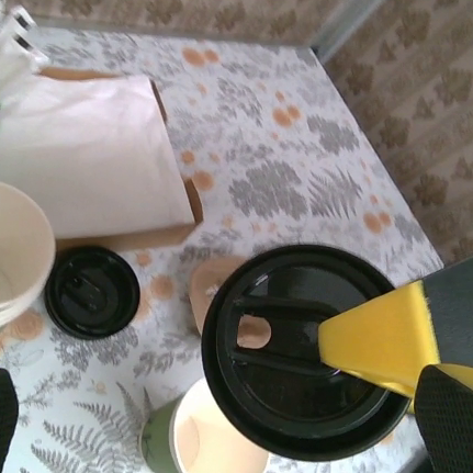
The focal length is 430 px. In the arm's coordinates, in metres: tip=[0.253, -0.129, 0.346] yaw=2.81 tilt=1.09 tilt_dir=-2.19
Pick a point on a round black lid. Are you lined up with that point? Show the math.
Round black lid: pixel (304, 352)
Going straight down, the gripper lands at: (19, 467)
Offset right in the picture ≈ 0.066 m
Offset up in the picture ≈ 0.029 m
Picture right, in the arm's axes = (cos(yaw), sin(yaw)) = (cos(2.81), sin(2.81)) = (-0.946, 0.326)
Picture up, in the arm's axes = (-sin(yaw), cos(yaw)) = (-0.326, -0.946)
Move = offset right * picture right + offset up * picture up = 0.066 * (-0.946, 0.326) + 0.029 * (-0.326, -0.946) = (-0.072, -0.006) m
New position = tip + move = (0.253, -0.129) + (-0.072, -0.006) = (0.181, -0.135) m
Distance to move = sqrt((-0.072)^2 + (-0.006)^2) = 0.072 m
Lined up (within 0.02 m)? 0.072 >= 0.02, so no
